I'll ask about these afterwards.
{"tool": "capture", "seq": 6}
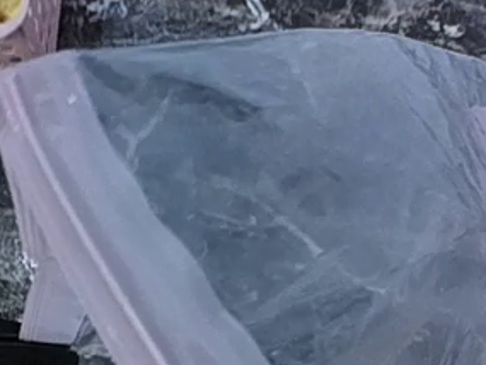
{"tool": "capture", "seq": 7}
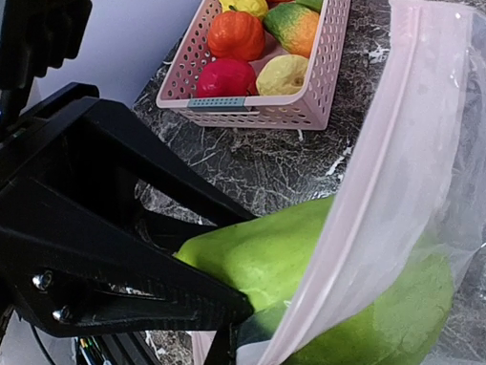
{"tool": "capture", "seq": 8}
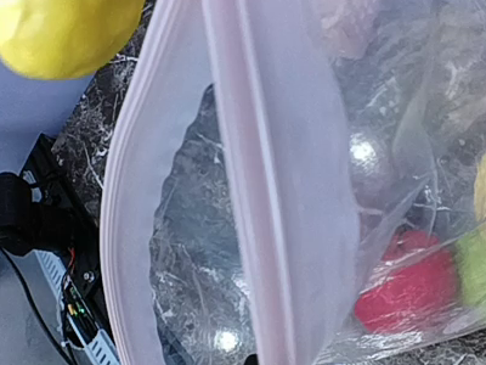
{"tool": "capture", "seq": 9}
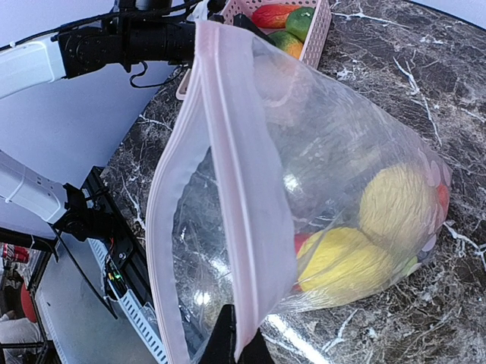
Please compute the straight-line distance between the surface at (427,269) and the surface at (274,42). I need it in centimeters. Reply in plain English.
40.8 cm or so.
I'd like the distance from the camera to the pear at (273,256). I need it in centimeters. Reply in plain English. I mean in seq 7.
It's 8.9 cm away.
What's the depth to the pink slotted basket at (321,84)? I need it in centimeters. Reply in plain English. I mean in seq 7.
31.6 cm from the camera.
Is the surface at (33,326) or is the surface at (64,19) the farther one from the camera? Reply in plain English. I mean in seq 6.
It would be the surface at (64,19).
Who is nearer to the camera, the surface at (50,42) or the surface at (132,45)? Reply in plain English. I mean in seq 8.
Should be the surface at (50,42).
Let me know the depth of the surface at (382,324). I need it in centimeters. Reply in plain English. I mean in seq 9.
It's 25.0 cm away.
